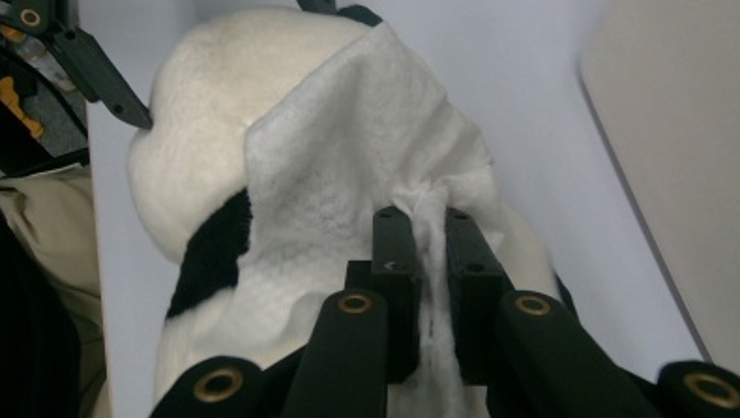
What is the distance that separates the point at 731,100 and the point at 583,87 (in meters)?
0.115

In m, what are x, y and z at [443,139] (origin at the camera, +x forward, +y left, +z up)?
(0.111, -0.020, 0.019)

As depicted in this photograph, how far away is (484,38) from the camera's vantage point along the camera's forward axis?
0.284 meters

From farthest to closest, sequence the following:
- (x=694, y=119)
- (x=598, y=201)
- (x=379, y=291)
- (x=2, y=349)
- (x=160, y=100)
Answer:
(x=2, y=349)
(x=598, y=201)
(x=694, y=119)
(x=160, y=100)
(x=379, y=291)

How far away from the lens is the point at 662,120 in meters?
0.198

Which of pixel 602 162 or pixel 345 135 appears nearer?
pixel 345 135

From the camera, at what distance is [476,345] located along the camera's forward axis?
0.077 metres

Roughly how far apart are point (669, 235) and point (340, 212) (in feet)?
0.637

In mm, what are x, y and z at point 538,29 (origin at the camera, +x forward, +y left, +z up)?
(285, -120, 128)

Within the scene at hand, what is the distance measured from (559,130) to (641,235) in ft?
0.260

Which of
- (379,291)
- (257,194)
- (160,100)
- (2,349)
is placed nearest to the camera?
(379,291)

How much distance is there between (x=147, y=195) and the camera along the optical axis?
14.7cm

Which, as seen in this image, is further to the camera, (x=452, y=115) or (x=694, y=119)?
(x=694, y=119)

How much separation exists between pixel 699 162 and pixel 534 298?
168 mm

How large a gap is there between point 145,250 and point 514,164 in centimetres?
22.7

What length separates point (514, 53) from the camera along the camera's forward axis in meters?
0.278

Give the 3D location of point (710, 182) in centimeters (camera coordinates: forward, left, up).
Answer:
(17.6, -15.2, 1.2)

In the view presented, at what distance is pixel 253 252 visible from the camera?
0.099 metres

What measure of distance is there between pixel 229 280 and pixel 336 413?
0.058 meters

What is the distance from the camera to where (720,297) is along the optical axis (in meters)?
0.184

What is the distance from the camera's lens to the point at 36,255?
0.341 m

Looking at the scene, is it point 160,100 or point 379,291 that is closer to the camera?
point 379,291

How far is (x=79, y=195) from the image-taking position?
1.169 ft
